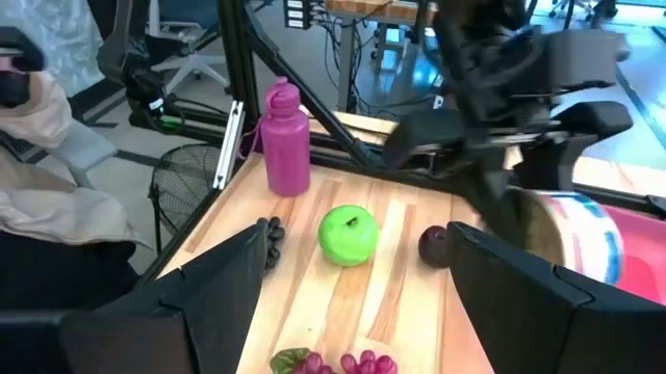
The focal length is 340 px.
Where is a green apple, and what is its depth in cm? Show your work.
Location: (348, 226)
Edges: (318, 235), (378, 235)
Span in pixels = 378 − 318 = 60 px
Actual span ≈ 7.7 cm
Distance from the camera = focal length × actual span / span in pixels = 340 × 7.7 / 60 = 43.6 cm
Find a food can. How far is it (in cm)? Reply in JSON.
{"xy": [572, 233], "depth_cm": 19.8}
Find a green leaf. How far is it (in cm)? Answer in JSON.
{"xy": [287, 358], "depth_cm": 34.4}
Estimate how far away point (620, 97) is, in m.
2.635
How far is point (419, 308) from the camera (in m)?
0.428
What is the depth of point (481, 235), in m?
0.096
